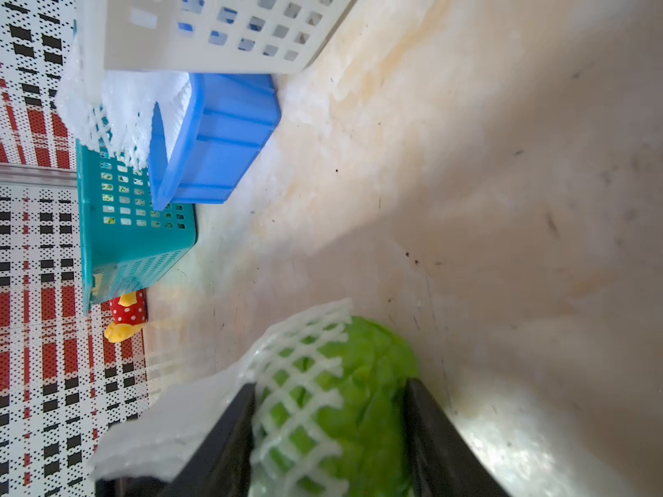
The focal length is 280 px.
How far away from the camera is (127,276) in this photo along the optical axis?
34.3 cm

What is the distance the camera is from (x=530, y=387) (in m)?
0.095

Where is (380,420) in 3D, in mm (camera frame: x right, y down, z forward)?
(14, 47, 82)

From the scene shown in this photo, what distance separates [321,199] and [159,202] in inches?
5.67

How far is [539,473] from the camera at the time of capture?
0.095 meters

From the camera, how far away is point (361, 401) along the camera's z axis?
8.1cm

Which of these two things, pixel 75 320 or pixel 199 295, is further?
pixel 75 320

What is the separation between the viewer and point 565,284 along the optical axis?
87 millimetres

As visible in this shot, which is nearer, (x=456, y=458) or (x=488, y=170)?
(x=456, y=458)

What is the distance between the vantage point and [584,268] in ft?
0.275

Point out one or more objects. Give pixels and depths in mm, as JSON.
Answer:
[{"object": "custard apple", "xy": [376, 387], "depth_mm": 85}]

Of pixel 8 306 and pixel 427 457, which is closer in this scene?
pixel 427 457

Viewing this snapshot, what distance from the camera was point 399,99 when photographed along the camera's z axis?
12.6 cm

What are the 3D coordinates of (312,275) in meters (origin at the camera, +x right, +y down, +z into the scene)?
(-0.012, 0.016, 0.177)

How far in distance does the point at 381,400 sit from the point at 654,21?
4.64 inches

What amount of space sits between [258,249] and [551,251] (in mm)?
189

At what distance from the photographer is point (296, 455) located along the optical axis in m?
0.073

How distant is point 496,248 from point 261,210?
169 millimetres
